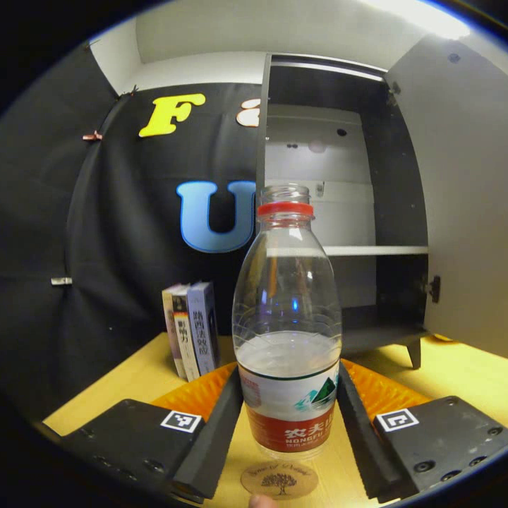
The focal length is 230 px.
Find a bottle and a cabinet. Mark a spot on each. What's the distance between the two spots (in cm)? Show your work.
Bottle: at (287, 331), depth ≈ 9.8 cm
Cabinet: at (331, 204), depth ≈ 66.8 cm
Difference across the image ≈ 26.0 cm
Depth difference = 66.8 - 9.8 = 57.0 cm
Distance = √(difference across the image² + depth difference²) = √(26.0² + 57.0²) = 62.6 cm
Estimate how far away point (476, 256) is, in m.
0.282
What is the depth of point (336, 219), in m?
0.672
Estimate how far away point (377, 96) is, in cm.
52.7
